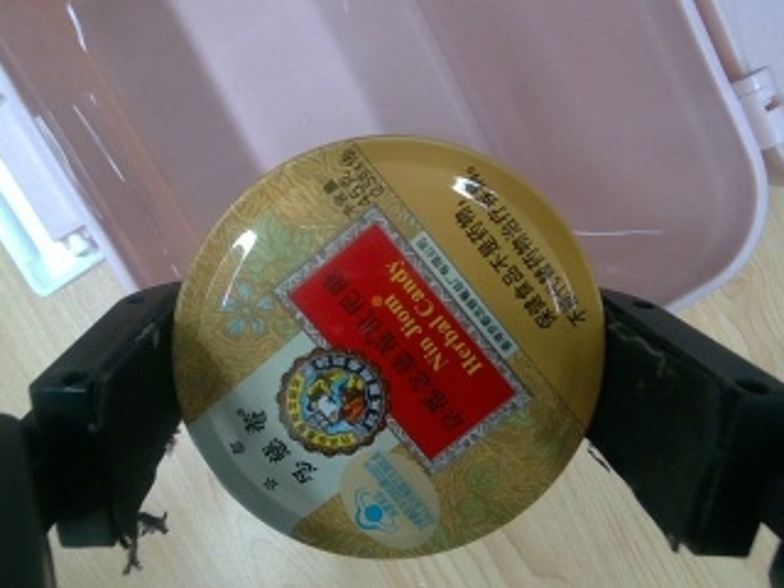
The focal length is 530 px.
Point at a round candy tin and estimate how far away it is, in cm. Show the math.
Location: (388, 314)
Edges: (175, 347), (601, 347)
Apparent span = 601 - 175 = 426 px
Physical span ≈ 6.7 cm
Depth = focal length × physical span / apparent span = 530 × 6.7 / 426 = 8.3 cm
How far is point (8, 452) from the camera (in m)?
0.06
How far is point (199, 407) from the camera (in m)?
0.09
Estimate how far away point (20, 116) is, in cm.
11.7
